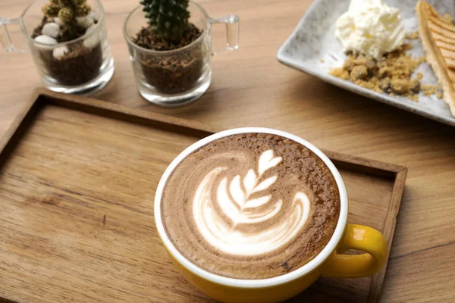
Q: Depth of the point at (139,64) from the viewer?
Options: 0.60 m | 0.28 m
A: 0.60 m
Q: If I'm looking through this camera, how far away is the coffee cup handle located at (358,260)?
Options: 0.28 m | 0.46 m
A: 0.46 m
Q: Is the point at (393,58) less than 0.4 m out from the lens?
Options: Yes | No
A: No
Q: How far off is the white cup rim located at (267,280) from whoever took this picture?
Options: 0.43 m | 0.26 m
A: 0.43 m
